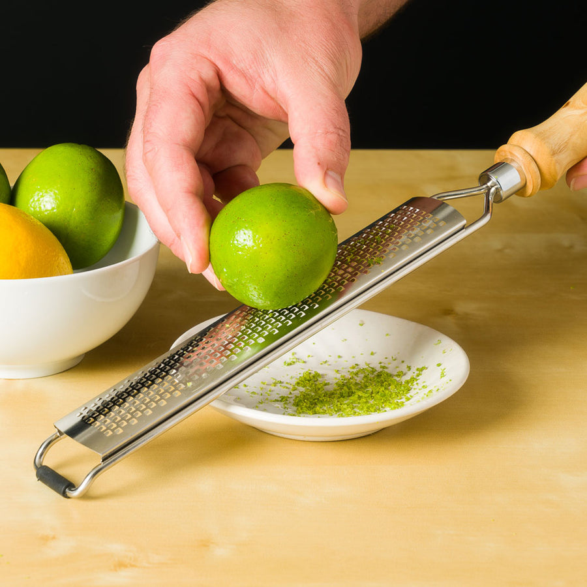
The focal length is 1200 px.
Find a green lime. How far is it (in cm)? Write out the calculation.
Pixel: (272, 246)
Opposite edges: (220, 281), (326, 209)
Size in the image = √((326 − 220)² + (281 − 209)²) = 128 px
Real size ≈ 5.7 cm
Distance from the camera = focal length × real size ÷ size in the image = 1200 × 5.7 ÷ 128 = 53.4 cm
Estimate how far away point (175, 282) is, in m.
0.72
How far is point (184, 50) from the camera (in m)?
0.62
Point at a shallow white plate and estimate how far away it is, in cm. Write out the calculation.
Pixel: (337, 359)
Opposite edges: (212, 404), (462, 351)
Size in the image = √((462 − 212)² + (404 − 351)²) = 256 px
Real size ≈ 12.7 cm
Distance from the camera = focal length × real size ÷ size in the image = 1200 × 12.7 ÷ 256 = 59.5 cm
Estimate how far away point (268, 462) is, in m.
0.53
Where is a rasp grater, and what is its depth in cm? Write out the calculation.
Pixel: (256, 335)
Opposite edges: (38, 475), (514, 172)
Size in the image = √((514 − 38)² + (475 − 172)²) = 564 px
Real size ≈ 26.0 cm
Distance from the camera = focal length × real size ÷ size in the image = 1200 × 26.0 ÷ 564 = 55.3 cm
